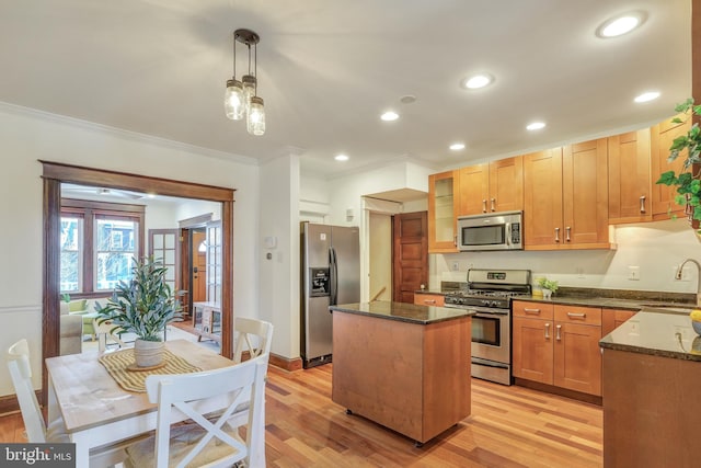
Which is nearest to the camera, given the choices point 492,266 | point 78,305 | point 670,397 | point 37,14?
point 670,397

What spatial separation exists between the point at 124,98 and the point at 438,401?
3.28 meters

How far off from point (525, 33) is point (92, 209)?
24.4 feet

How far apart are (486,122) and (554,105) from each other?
0.56 m

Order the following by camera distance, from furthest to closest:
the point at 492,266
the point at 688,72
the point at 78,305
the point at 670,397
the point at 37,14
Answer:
1. the point at 78,305
2. the point at 492,266
3. the point at 688,72
4. the point at 37,14
5. the point at 670,397

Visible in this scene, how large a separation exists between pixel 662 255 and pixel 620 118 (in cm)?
132

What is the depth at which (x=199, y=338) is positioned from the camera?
6055 millimetres

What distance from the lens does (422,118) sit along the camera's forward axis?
3.21 meters

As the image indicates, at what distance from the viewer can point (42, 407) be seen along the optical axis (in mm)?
3053

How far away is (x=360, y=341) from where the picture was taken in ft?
9.10

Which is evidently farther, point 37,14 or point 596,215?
point 596,215

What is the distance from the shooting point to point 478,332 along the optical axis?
12.4 feet

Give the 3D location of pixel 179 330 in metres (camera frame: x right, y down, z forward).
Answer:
(-3.29, 1.85, 6.75)

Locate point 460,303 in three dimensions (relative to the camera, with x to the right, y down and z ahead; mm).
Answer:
(1222, 766, 3906)

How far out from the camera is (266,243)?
14.7ft

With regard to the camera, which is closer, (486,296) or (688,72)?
(688,72)

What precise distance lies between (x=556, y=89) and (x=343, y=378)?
2.79 m

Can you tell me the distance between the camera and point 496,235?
397 cm

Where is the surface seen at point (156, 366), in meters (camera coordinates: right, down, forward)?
(-1.05, 0.72, 1.91)

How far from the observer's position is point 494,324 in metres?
3.64

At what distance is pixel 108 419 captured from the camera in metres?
1.31

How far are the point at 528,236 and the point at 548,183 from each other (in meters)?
0.58

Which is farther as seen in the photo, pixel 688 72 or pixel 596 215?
pixel 596 215
